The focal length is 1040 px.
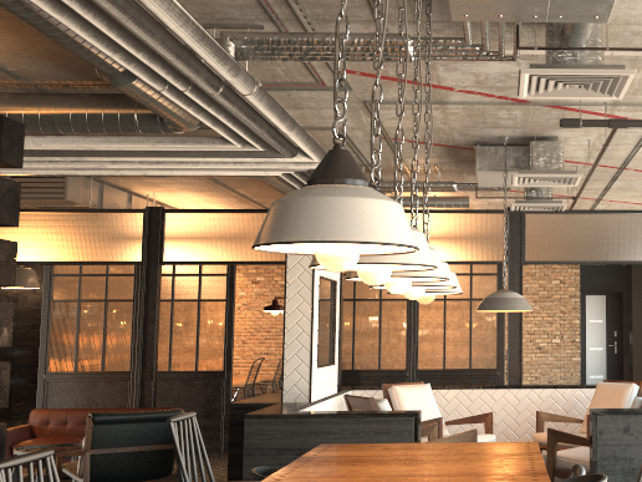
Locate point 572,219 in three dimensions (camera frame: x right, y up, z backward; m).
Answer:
(2.78, 0.23, -11.24)

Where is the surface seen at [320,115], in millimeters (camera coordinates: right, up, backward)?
(19, 1004, -8464)

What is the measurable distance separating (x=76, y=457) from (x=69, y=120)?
138 inches

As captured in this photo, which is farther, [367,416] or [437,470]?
[367,416]

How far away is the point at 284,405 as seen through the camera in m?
8.24

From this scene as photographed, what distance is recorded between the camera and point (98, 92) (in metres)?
8.00

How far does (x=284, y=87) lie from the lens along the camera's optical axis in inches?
296

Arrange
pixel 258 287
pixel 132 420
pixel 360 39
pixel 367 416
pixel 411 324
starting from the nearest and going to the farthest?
pixel 360 39, pixel 367 416, pixel 132 420, pixel 411 324, pixel 258 287

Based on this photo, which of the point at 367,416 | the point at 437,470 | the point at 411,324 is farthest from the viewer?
the point at 411,324

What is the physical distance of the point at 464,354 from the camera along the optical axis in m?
12.4

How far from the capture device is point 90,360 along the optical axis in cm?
1311

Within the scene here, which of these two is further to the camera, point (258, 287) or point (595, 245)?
point (258, 287)

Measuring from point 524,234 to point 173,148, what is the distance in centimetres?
464

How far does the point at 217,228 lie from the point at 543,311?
6125 millimetres

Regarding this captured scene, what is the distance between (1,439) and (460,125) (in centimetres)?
406

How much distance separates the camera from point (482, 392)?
10.5 meters

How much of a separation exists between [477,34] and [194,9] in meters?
1.55

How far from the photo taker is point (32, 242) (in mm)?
12241

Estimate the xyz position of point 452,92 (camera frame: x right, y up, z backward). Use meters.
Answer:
(0.95, 1.07, -7.47)

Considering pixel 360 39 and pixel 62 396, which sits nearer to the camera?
pixel 360 39

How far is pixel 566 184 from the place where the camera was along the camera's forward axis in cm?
925

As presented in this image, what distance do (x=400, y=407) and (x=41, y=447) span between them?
128 inches

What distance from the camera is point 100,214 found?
12.1 m
